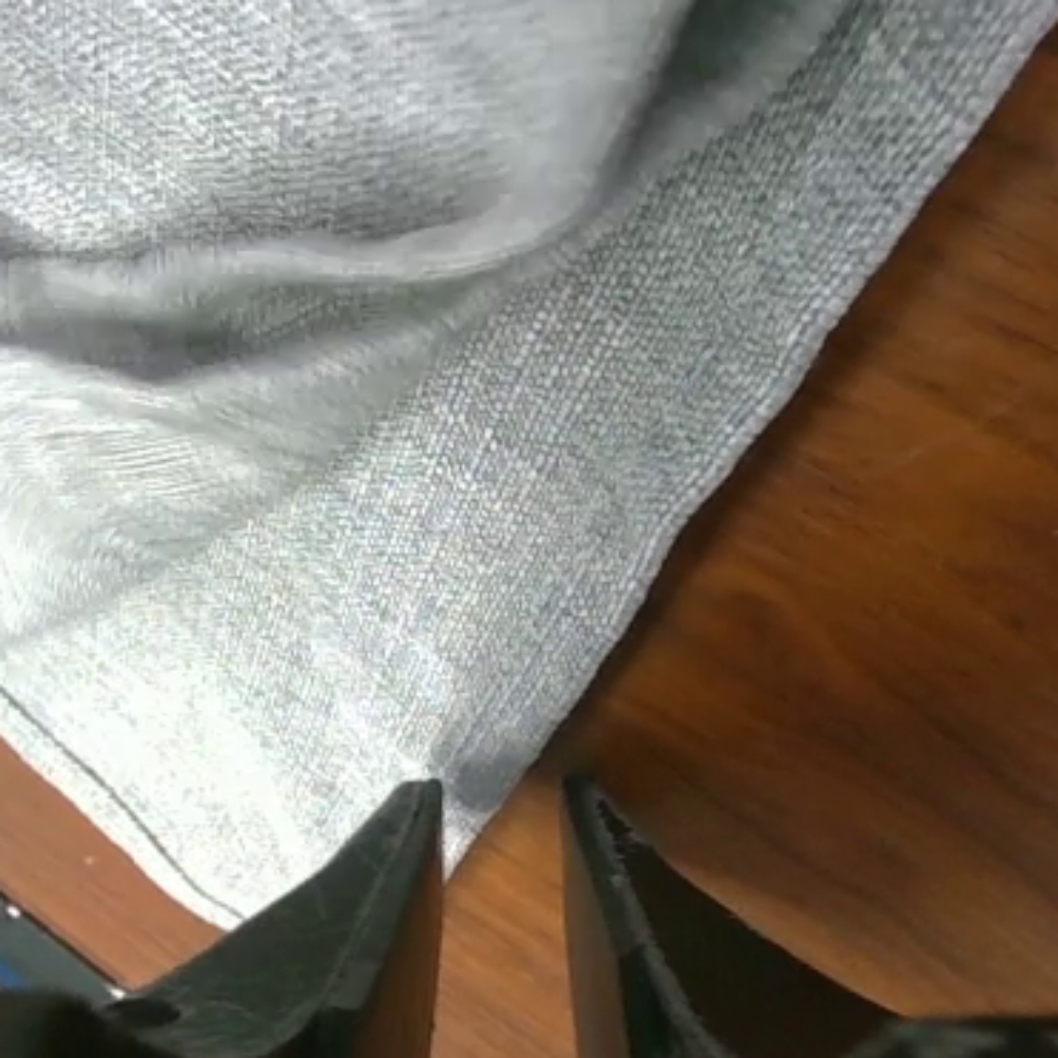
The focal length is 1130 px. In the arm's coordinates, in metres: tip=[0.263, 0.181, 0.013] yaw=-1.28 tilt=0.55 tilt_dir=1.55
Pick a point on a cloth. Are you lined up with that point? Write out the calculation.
Cloth: at (218, 366)
Spot straight below the gripper: (527, 767)
Offset right in the image ≈ -0.037 m
Offset up in the image ≈ 0.054 m
Image right, in the arm's axes = (cos(yaw), sin(yaw)) = (cos(-1.28), sin(-1.28)) = (0.287, -0.958)
Image up, in the arm's axes = (-sin(yaw), cos(yaw)) = (0.958, 0.287)
Move = offset right × image right + offset up × image up = -0.037 × (0.287, -0.958) + 0.054 × (0.958, 0.287) = (0.041, 0.051) m
Goal = tip + move = (0.263, 0.181) + (0.041, 0.051) = (0.304, 0.232) m
Length of the move = √(0.041² + 0.051²) = 0.065 m
Lined up (within 0.02 m)? 0.065 ≥ 0.02, so no
